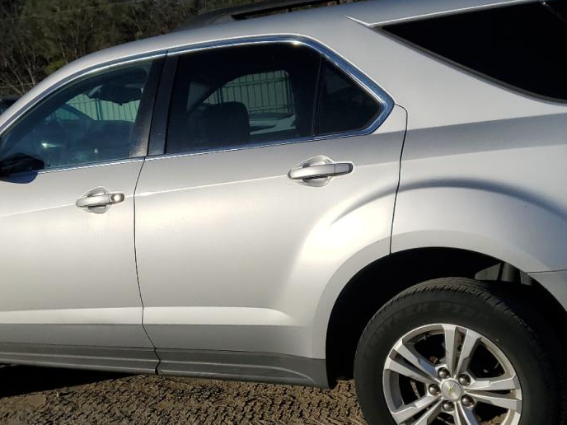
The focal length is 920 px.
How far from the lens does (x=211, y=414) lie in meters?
4.52

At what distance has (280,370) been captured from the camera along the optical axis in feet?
12.4

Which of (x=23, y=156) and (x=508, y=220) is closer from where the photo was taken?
(x=508, y=220)

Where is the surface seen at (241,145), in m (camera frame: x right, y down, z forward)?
(-0.17, -0.28, 3.90)

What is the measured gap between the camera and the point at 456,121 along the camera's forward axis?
136 inches

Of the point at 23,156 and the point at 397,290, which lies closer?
the point at 397,290

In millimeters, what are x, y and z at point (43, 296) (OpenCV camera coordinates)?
(-1122, 392, 4309)

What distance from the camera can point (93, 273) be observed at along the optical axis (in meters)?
4.14

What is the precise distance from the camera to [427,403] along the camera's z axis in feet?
11.3

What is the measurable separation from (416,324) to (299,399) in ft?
4.76

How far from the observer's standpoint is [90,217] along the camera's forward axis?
4.12 metres

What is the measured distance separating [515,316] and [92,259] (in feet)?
6.24

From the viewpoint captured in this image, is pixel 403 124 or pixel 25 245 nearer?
pixel 403 124

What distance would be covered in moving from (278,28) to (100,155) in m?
1.03

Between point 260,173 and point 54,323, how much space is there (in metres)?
1.33

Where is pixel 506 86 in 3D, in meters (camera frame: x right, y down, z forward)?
(0.82, -0.46, 3.41)

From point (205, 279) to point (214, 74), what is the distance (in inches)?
36.4

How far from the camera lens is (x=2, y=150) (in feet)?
15.2

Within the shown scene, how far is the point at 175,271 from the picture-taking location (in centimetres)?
392

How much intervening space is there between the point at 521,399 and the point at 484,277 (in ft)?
1.59

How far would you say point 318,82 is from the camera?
148 inches
